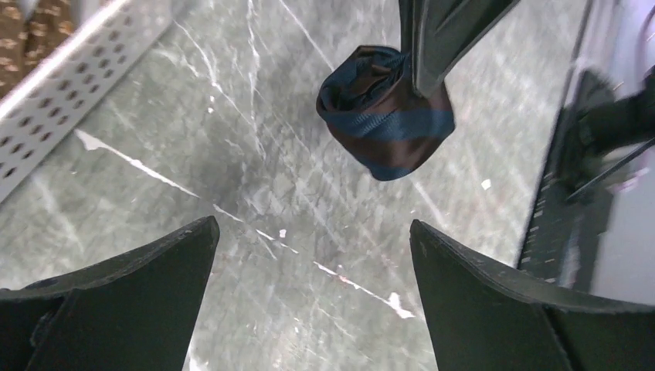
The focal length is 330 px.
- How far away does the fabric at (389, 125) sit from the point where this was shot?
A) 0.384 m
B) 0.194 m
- B) 0.194 m
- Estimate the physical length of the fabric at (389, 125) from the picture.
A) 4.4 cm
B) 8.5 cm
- B) 8.5 cm
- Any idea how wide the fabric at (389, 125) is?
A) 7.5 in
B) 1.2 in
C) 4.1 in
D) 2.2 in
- D) 2.2 in
